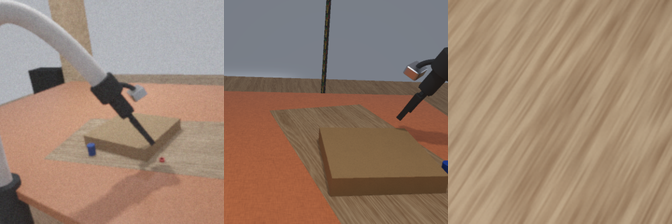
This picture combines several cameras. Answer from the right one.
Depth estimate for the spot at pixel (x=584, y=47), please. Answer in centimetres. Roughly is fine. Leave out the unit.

25

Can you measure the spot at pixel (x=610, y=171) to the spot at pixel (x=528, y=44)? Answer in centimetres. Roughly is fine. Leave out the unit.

6

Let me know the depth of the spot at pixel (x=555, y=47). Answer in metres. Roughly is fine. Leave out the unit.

0.24

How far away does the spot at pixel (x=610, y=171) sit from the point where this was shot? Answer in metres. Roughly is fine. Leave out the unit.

0.22

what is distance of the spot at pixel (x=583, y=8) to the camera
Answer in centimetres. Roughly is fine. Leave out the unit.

26

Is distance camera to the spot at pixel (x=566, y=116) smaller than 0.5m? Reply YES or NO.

YES.

